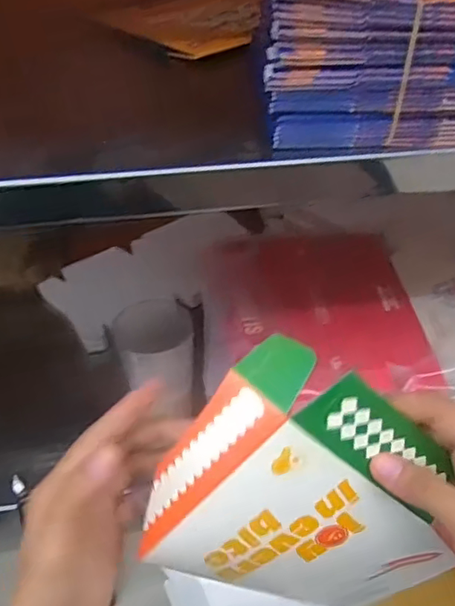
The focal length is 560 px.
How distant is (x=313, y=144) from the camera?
38.2cm

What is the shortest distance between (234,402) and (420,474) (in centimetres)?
9.1

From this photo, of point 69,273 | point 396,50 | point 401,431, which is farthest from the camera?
point 69,273

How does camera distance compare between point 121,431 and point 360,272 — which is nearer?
point 121,431

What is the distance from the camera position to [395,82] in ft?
1.180

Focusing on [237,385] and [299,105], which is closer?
[237,385]

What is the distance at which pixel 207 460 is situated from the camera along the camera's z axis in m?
0.257

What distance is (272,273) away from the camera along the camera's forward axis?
2.349 ft

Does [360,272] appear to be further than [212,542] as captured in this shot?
Yes

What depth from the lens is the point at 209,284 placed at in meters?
0.700

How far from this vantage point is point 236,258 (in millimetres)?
754

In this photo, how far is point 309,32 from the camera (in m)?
0.351

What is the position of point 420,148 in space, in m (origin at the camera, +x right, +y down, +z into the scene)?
(0.129, -0.101, 0.381)

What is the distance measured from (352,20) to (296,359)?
0.702 feet

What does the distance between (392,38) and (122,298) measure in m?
0.620

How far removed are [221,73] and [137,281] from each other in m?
0.363

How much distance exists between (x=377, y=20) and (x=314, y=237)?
0.476 m

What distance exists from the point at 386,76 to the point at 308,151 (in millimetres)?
64

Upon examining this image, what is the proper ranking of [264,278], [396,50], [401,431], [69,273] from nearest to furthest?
[401,431] → [396,50] → [264,278] → [69,273]

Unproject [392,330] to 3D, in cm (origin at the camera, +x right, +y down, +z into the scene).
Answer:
(19.6, 3.5, 65.0)

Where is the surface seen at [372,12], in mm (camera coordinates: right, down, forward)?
(85, -166, 344)

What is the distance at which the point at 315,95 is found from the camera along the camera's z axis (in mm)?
368

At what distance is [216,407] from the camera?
258 millimetres
